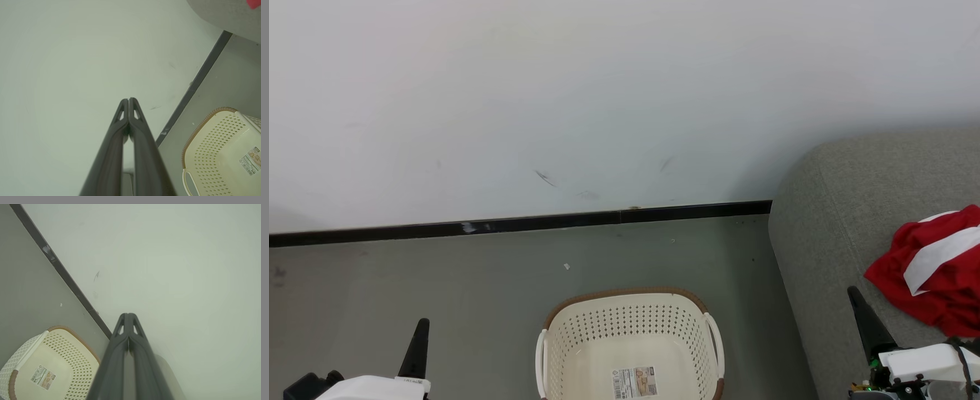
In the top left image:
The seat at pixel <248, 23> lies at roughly nineteen centimetres from the camera.
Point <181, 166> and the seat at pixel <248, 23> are seventy centimetres apart.
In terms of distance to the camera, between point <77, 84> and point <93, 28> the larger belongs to point <77, 84>.
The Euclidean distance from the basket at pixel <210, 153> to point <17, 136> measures ninety-eight centimetres.
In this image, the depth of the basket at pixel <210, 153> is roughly fifty-one centimetres.
